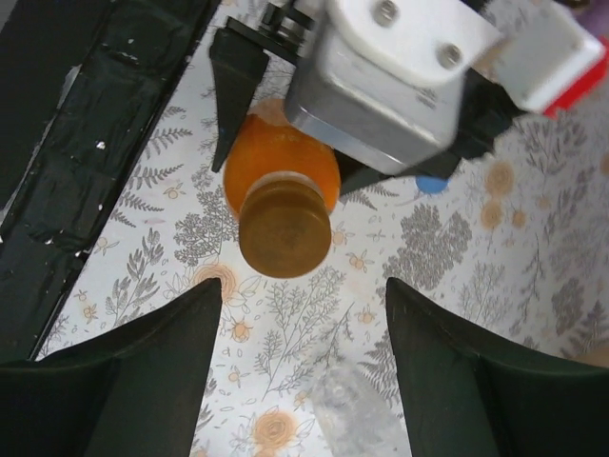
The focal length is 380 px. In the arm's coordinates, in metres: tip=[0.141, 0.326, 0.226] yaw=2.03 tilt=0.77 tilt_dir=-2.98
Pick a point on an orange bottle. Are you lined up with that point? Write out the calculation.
Orange bottle: pixel (282, 176)
Spot straight below the gripper: (293, 273)
Error right in the image ≈ -0.002 m
Error up in the image ≈ 0.041 m
Image right, in the arm's axes = (cos(yaw), sin(yaw)) = (cos(2.03), sin(2.03)) = (-0.443, 0.896)
Image up, in the arm's axes = (-sin(yaw), cos(yaw)) = (-0.896, -0.443)
Move = error right × image right + error up × image up = -0.002 × (-0.443, 0.896) + 0.041 × (-0.896, -0.443) = (-0.036, -0.020) m
Goal = tip + move = (0.141, 0.326) + (-0.036, -0.020) = (0.105, 0.306) m
Length of the move = √((-0.036)² + (-0.020)²) = 0.041 m
Lined up (within 0.02 m)? 0.041 ≥ 0.02, so no
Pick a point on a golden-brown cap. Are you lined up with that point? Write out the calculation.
Golden-brown cap: pixel (284, 221)
Spot straight below the gripper: (293, 273)
Error right in the image ≈ -0.005 m
Error up in the image ≈ 0.024 m
Image right, in the arm's axes = (cos(yaw), sin(yaw)) = (cos(2.03), sin(2.03)) = (-0.443, 0.896)
Image up, in the arm's axes = (-sin(yaw), cos(yaw)) = (-0.896, -0.443)
Move = error right × image right + error up × image up = -0.005 × (-0.443, 0.896) + 0.024 × (-0.896, -0.443) = (-0.019, -0.015) m
Goal = tip + move = (0.141, 0.326) + (-0.019, -0.015) = (0.122, 0.311) m
Length of the move = √((-0.019)² + (-0.015)²) = 0.024 m
Lined up (within 0.02 m)? 0.024 ≥ 0.02, so no
